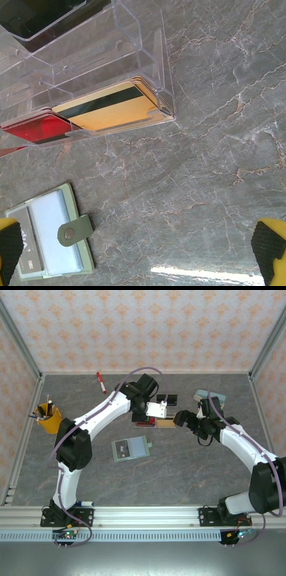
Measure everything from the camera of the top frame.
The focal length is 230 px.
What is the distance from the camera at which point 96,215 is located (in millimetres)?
257

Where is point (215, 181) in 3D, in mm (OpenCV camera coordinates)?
(59, 31, 190)

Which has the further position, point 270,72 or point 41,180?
point 41,180

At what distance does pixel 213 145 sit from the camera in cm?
19.0

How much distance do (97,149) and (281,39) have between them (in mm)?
189

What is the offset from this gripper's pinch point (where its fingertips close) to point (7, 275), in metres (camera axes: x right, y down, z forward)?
(-0.047, 0.014, -0.010)

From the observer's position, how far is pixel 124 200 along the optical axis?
237mm

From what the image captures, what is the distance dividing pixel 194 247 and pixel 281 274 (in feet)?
0.43

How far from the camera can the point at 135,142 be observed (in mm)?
228

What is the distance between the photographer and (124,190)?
236 mm

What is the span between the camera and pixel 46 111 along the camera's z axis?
0.696 ft

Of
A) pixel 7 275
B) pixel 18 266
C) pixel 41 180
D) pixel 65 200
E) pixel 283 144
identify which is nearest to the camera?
pixel 7 275

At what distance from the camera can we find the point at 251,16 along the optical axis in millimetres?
172

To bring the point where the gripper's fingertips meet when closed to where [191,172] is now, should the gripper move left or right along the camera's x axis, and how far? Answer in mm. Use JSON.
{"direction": "right", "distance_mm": 44}

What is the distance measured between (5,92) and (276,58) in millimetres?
351

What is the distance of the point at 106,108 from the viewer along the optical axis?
0.641 ft

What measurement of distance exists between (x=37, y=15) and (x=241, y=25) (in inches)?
5.95

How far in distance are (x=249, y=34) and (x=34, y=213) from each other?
0.31m

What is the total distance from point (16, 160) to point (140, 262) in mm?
231

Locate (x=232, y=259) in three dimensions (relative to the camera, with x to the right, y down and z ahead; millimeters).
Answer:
(70, 92, 185)

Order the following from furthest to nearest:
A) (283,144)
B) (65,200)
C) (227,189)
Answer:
1. (65,200)
2. (227,189)
3. (283,144)

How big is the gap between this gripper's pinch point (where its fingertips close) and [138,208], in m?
0.14

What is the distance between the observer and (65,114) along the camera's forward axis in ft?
0.69

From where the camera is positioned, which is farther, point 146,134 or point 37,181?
point 37,181

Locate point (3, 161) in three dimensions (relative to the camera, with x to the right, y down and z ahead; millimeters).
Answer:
(-217, 29, 354)

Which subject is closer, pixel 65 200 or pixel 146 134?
pixel 146 134

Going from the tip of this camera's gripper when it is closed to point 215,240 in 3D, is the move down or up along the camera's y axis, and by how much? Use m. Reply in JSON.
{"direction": "down", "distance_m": 0.045}
